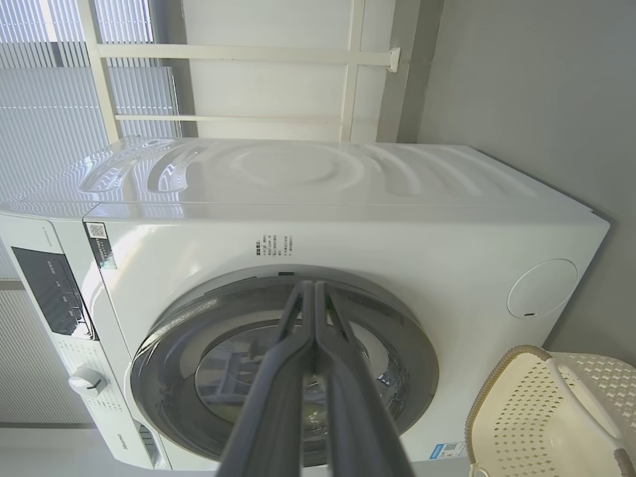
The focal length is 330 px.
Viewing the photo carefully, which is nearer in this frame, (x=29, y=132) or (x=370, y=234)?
(x=370, y=234)

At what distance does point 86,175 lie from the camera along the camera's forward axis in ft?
1.428

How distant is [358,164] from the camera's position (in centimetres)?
50.6

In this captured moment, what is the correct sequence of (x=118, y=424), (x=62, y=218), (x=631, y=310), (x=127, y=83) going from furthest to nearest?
(x=127, y=83)
(x=118, y=424)
(x=631, y=310)
(x=62, y=218)

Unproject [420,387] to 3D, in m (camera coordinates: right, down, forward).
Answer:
(0.159, 0.231, 0.507)

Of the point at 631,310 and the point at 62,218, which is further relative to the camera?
the point at 631,310

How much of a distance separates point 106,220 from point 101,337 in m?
0.195

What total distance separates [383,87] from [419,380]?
94.6cm

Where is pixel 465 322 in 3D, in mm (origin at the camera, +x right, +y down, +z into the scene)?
(218, 125, 489)

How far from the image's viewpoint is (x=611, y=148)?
436 millimetres

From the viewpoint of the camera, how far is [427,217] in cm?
39.5

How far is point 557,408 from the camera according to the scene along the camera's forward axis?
51.7cm

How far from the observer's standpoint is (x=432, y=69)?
98.2cm

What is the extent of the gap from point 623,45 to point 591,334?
390mm

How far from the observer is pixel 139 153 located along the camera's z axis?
50.9 cm

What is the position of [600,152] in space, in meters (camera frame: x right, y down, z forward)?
(0.393, -0.120, 0.452)

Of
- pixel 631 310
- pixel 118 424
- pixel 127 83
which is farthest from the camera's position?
pixel 127 83

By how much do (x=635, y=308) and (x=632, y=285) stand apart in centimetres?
2.8

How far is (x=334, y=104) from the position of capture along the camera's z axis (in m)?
1.093

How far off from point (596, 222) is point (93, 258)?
62.0 centimetres

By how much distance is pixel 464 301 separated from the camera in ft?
1.524

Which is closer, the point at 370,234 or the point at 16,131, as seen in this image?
the point at 370,234

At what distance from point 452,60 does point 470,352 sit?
2.453 feet
